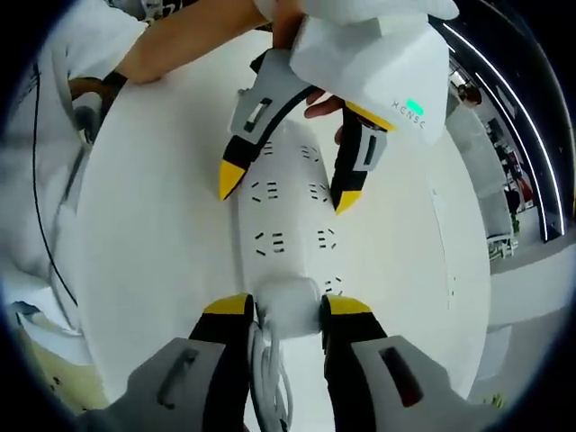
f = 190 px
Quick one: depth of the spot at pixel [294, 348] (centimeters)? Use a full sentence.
The estimated depth of the spot at pixel [294, 348] from the camera is 15.4 cm.
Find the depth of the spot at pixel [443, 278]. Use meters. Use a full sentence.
Measured from the camera, the spot at pixel [443, 278] is 0.269 m away.
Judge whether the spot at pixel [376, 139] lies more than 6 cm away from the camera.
yes
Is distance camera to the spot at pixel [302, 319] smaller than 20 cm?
yes
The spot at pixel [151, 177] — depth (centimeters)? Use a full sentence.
Looking through the camera, the spot at pixel [151, 177] is about 15.6 cm away.
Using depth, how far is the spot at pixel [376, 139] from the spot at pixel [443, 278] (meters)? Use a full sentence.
The real-world distance between the spot at pixel [376, 139] and the spot at pixel [443, 278] is approximately 0.335 m.
